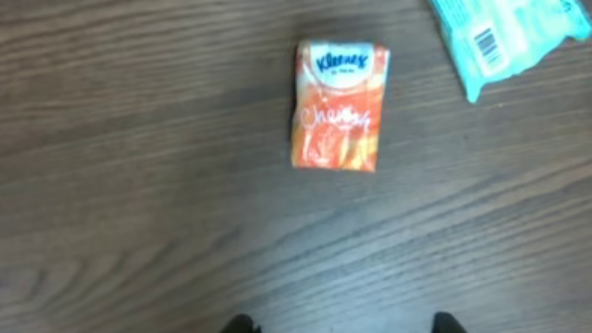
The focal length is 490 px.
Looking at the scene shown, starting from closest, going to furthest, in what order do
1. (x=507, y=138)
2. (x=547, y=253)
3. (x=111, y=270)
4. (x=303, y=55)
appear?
(x=303, y=55), (x=507, y=138), (x=547, y=253), (x=111, y=270)

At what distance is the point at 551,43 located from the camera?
281 mm

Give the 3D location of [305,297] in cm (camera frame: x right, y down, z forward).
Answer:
(0.7, 9.4, 35.6)

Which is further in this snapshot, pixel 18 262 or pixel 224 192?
pixel 18 262

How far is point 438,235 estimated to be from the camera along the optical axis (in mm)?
335

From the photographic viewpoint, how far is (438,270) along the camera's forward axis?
1.127ft

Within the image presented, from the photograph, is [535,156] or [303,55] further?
[535,156]

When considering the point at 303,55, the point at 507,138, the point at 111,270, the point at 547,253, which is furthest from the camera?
the point at 111,270

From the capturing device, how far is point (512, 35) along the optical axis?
0.899 feet

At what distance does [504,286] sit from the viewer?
345 millimetres

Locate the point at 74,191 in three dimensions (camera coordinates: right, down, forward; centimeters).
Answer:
(-14.7, 1.7, 33.9)

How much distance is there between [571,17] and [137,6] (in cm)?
25.3

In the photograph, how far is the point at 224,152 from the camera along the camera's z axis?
32.5 cm

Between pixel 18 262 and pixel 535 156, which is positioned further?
pixel 18 262

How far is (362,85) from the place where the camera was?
278 millimetres

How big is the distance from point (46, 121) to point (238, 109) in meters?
0.12

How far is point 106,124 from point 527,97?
269 mm

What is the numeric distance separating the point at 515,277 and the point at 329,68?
0.20 meters

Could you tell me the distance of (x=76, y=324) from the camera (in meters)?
0.37

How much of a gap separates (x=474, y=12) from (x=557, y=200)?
145 millimetres

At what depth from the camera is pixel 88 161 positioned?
0.33 m

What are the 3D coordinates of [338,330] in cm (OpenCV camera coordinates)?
(3.2, 12.2, 36.3)

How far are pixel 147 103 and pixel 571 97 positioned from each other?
0.27 metres
